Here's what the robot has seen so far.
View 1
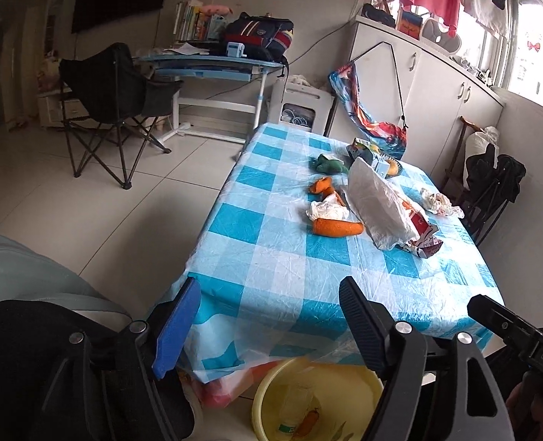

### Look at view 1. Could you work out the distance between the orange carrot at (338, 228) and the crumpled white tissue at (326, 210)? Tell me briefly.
They're about 3.2 cm apart.

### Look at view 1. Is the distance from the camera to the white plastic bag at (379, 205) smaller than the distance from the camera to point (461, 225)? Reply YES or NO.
YES

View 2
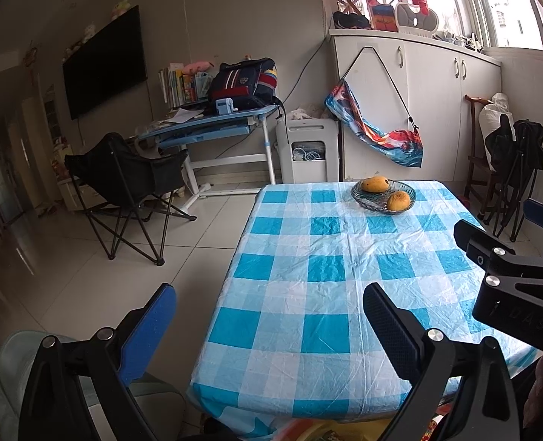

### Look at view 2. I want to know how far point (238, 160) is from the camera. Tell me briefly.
145.4 cm.

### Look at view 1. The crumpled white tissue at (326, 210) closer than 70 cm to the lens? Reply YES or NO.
YES

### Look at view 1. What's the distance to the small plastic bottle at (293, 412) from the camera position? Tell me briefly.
It's about 37.5 cm away.

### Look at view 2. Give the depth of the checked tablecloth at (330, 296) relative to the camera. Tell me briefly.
Depth: 28.8 cm.

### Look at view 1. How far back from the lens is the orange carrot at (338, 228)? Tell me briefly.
I'd say 27.8 cm.

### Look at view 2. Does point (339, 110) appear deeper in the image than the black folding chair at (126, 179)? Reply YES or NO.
YES

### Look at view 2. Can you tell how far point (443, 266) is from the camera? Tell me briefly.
Roughly 28.6 cm from the viewpoint.

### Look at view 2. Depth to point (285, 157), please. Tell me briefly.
It's 134.0 cm away.

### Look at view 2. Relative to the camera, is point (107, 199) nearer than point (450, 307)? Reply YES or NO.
NO

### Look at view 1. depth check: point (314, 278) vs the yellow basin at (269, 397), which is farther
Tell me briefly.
The farther one is the yellow basin at (269, 397).

